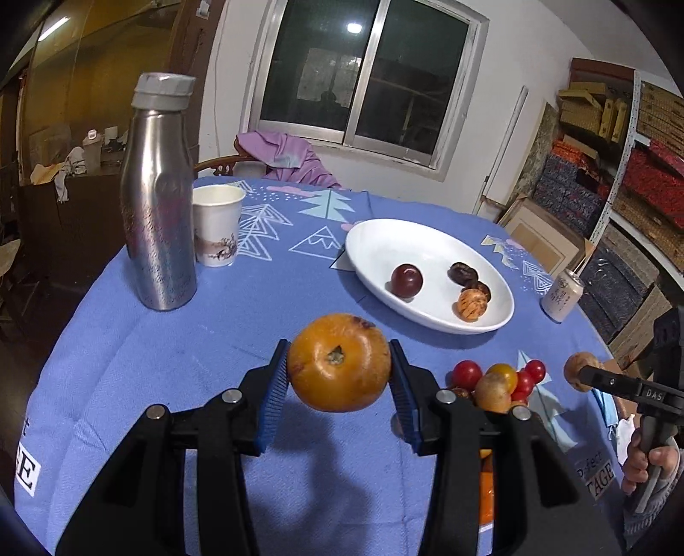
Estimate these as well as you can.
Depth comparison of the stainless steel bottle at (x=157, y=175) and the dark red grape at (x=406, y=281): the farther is the dark red grape.
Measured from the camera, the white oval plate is 15.3 in away.
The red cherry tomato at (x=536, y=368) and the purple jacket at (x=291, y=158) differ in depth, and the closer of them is the red cherry tomato.
